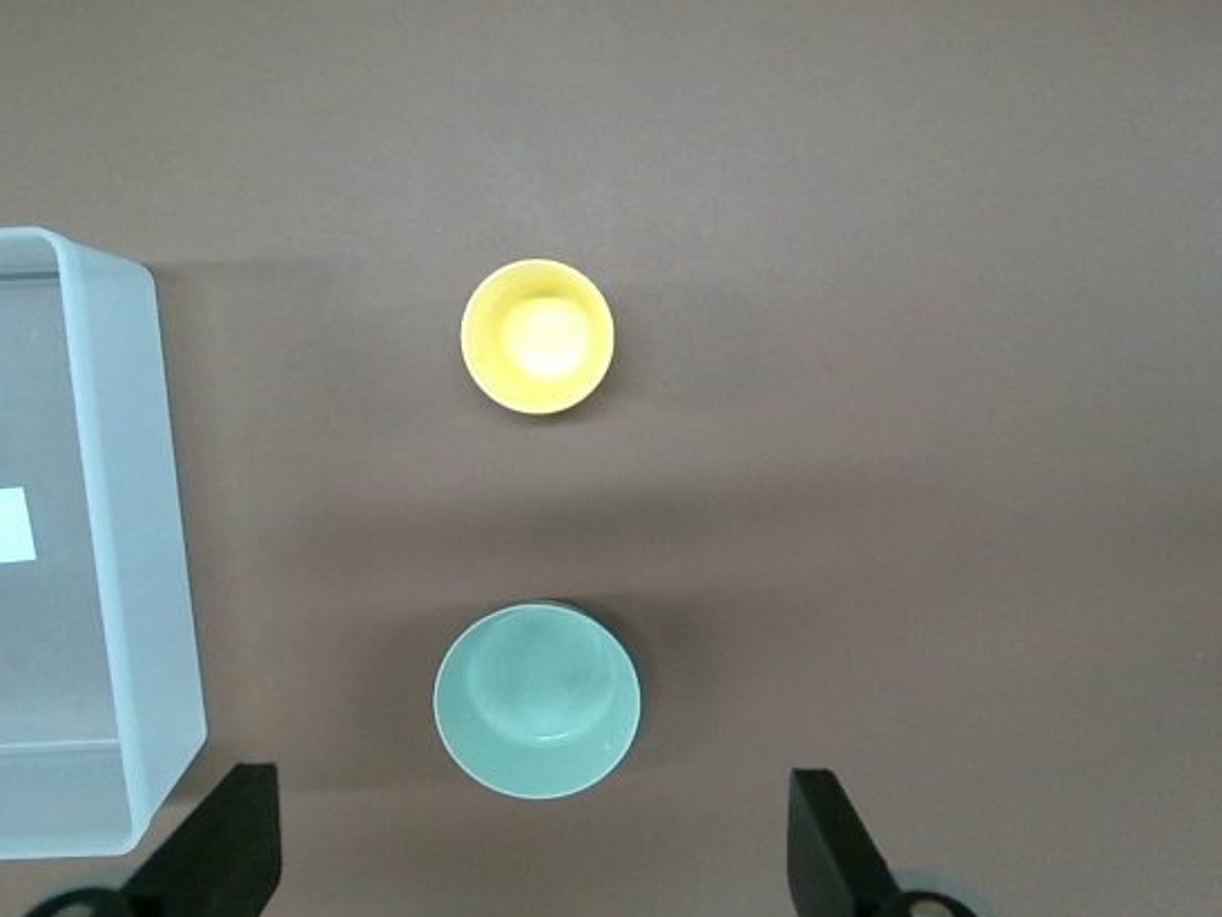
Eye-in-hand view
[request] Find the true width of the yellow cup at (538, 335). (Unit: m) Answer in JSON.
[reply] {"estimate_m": 0.083}
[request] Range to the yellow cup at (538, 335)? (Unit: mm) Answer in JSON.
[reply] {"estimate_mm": 509}
